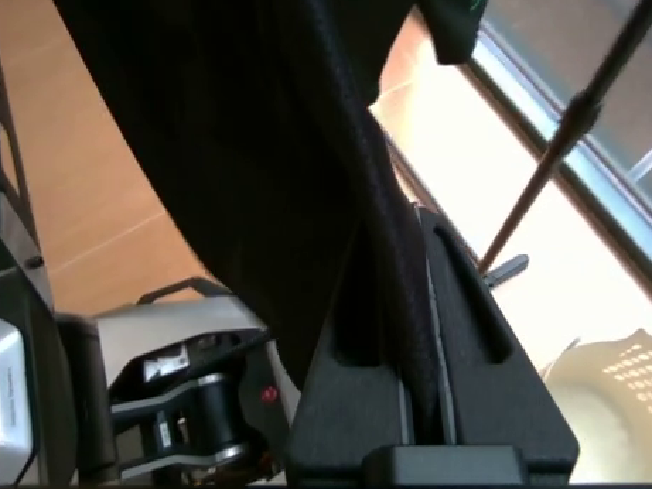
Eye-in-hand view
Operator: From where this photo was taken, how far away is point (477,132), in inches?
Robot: 52.3 in
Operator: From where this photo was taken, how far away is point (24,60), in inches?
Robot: 63.2 in
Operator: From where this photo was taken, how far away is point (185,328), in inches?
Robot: 39.7 in
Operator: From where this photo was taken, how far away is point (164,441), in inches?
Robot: 34.8 in
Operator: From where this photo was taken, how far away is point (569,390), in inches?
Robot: 41.3 in
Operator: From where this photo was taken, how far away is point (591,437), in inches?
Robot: 39.8 in
